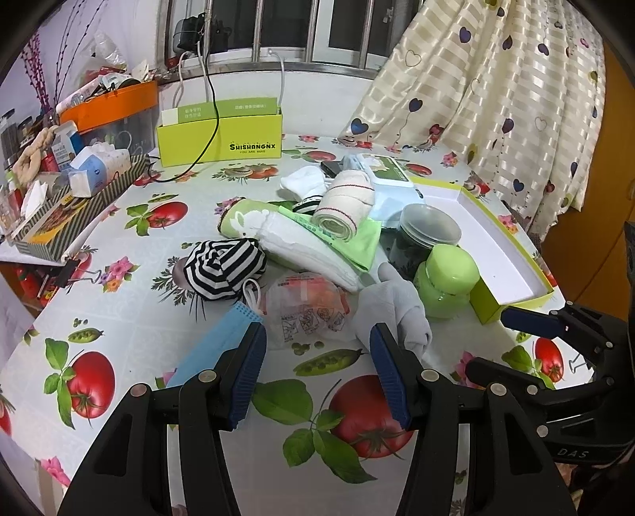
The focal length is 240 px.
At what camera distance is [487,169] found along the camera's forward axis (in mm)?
660

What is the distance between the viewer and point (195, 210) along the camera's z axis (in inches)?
12.32

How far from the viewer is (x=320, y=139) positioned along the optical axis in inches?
23.79

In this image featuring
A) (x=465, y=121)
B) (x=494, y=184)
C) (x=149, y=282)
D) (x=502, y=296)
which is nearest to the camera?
(x=149, y=282)

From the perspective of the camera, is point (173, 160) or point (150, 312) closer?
point (150, 312)

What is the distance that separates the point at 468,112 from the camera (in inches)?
20.28

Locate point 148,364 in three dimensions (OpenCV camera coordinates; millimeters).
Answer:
(-139, 81, 156)

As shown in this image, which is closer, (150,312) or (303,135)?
(150,312)

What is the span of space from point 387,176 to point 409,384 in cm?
27.9

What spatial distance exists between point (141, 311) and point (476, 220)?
52.1 centimetres

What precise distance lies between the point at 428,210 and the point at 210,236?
0.258 metres

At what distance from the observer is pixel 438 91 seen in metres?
0.453

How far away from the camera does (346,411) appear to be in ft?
0.501

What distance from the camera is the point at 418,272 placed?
218mm

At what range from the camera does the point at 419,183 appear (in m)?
0.395

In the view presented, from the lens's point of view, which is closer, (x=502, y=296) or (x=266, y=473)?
(x=266, y=473)

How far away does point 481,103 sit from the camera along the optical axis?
48.5cm

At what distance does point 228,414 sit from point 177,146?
1.719ft

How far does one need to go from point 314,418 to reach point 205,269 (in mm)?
150

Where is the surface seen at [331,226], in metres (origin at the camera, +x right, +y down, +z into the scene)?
(0.015, -0.038, 0.230)

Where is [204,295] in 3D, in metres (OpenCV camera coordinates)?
(-0.100, 0.026, 0.201)

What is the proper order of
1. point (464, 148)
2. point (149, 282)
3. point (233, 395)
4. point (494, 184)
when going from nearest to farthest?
point (233, 395) → point (149, 282) → point (464, 148) → point (494, 184)

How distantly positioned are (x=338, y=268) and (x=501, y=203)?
426 mm
